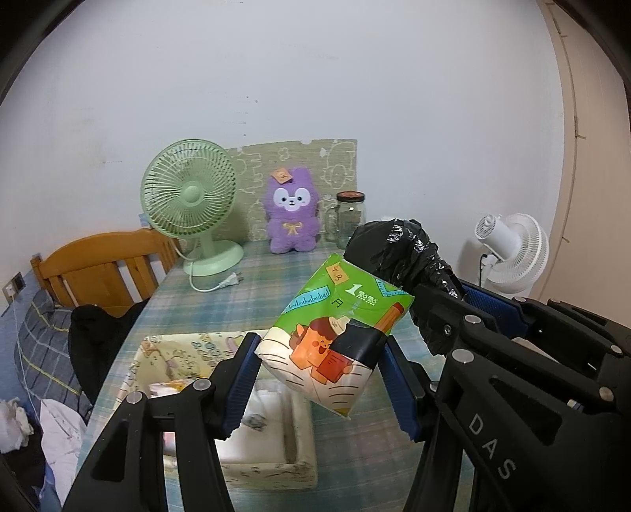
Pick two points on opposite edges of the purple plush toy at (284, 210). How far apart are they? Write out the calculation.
True size ≈ 12.6 cm
Opposite edges: (266, 212), (316, 208)
Size in the image = √((316 - 266)² + (212 - 208)²) = 50 px
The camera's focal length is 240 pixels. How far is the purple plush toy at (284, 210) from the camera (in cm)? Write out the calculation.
Distance = focal length × true size / size in the image = 240 × 12.6 / 50 = 60.5 cm
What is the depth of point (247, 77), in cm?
45.4
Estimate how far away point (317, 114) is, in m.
0.538
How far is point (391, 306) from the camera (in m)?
0.114
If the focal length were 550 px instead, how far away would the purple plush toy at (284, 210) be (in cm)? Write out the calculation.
Distance = focal length × true size / size in the image = 550 × 12.6 / 50 = 138.6 cm
